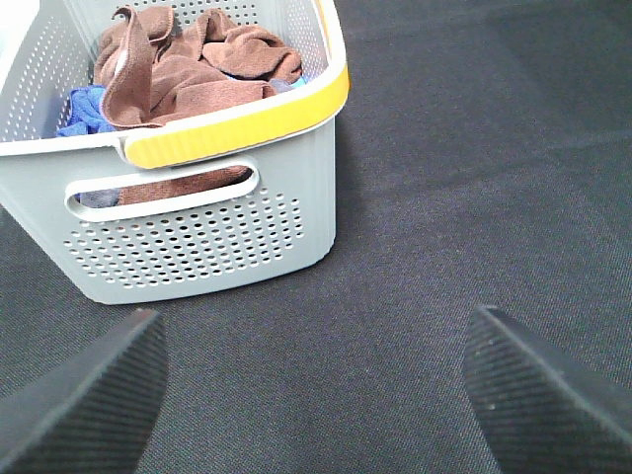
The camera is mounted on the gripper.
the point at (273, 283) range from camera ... 43.0 cm
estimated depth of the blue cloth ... 48.4 cm
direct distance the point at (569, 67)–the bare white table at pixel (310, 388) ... not in the image
